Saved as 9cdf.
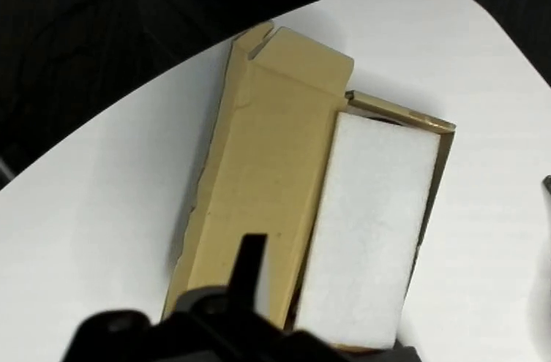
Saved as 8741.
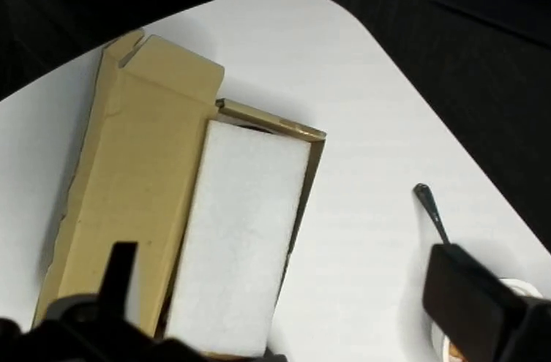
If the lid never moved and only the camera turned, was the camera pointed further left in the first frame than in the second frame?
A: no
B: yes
B
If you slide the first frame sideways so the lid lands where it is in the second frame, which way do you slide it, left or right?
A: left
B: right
A
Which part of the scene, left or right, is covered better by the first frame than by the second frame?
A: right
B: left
B
